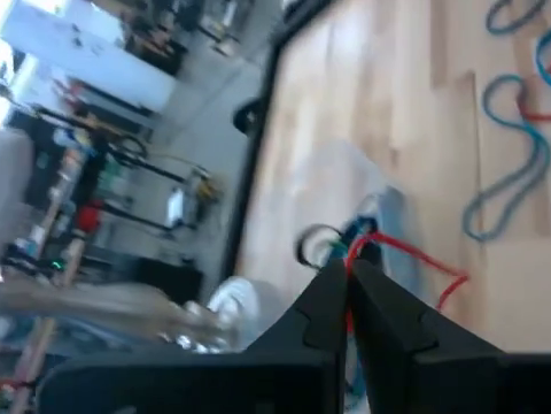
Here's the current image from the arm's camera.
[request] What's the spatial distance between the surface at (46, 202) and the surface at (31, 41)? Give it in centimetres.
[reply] ~270.3 centimetres
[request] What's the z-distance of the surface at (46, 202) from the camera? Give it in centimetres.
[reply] ~326.5 centimetres
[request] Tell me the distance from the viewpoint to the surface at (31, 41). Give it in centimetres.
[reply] ~480.6 centimetres
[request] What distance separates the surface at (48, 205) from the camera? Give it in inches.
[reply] ~128.4 inches
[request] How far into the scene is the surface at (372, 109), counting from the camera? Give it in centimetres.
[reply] ~39.6 centimetres
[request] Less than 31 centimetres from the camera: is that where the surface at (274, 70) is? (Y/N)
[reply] N
